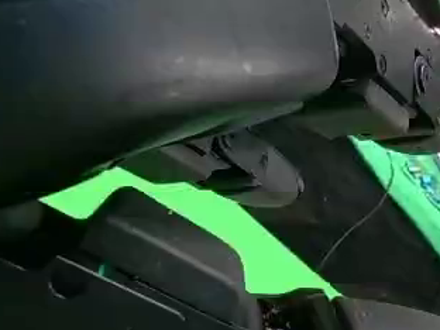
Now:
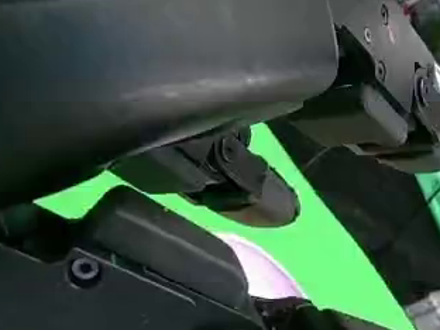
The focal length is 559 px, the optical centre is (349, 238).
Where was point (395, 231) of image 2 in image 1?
[427, 307]
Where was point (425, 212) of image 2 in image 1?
out of view
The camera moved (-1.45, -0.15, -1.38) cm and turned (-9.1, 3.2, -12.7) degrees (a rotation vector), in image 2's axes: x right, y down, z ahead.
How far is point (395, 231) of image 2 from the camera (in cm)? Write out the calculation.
In image 1: (427, 307)
Lens distortion: small
Corrected for the turn = (427, 307) rotated by (9.1, -3.2, 12.7) degrees = (388, 230)
Shift in x = 388 − 395 = -7 px, too small to triangulate
Depth ≈ 104.4 cm
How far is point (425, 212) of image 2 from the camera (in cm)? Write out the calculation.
In image 1: out of view, so can't triangulate
Depth ≈ 102.0 cm
